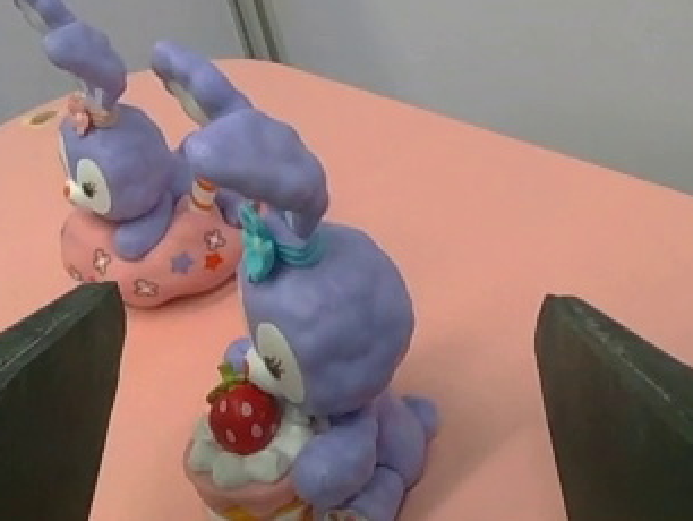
- Report the depth value at pixel (x=309, y=44). Measure in m. Roughly is fine.
- 0.81m.
- Report the depth value at pixel (x=488, y=134). Measure in m. Roughly is fine.
- 0.29m.
- Report the depth value at pixel (x=347, y=345). Measure in m. Roughly is fine.
- 0.15m.
- Report the depth value at pixel (x=685, y=211). Measure in m. Roughly is fine.
- 0.23m.
- Report the depth value at pixel (x=26, y=143). Measure in m. Roughly is fine.
- 0.38m.
- Report the depth value at pixel (x=254, y=143). Measure in m. Roughly is fine.
- 0.13m.
- Range to pixel (x=676, y=302)? Measure in m. Roughly is fine.
- 0.20m.
